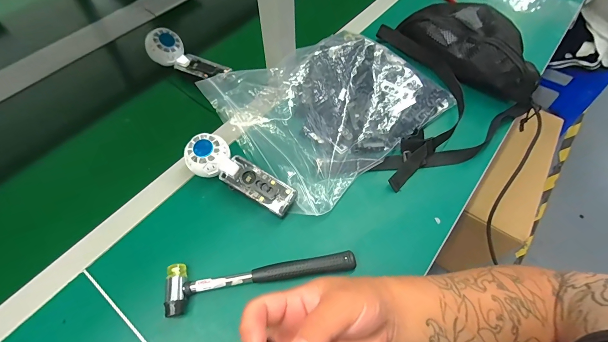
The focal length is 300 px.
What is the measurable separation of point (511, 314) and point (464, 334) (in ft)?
0.174

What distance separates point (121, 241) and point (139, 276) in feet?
0.195

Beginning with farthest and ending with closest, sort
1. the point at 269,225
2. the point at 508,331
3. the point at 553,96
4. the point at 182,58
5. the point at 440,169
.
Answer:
the point at 553,96 > the point at 182,58 > the point at 440,169 > the point at 269,225 > the point at 508,331

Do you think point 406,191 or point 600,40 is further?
point 600,40

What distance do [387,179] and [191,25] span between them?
102.5 cm

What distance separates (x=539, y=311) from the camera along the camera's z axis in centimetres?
30.1

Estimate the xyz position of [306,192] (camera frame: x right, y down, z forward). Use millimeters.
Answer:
(4, 31, 434)

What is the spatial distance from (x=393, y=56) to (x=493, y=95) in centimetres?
19.3

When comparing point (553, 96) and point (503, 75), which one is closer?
point (503, 75)

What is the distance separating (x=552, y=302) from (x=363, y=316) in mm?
215

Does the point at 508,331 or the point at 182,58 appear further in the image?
the point at 182,58

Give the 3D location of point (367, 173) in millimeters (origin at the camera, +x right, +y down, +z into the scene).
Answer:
(100, 5, 470)

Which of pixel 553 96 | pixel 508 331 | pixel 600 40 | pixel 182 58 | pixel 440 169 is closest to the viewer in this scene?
pixel 508 331

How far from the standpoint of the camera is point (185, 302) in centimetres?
36.2

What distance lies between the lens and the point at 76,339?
35.5cm

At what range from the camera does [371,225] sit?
0.430m

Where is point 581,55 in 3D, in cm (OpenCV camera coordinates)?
(94.7, -39.5, 102.2)

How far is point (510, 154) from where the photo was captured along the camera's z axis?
2.582 feet

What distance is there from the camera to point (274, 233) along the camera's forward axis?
42.0 cm

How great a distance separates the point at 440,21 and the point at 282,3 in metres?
0.298

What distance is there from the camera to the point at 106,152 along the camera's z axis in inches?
24.17

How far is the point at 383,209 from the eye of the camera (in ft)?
1.444

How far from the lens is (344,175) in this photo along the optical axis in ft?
1.483
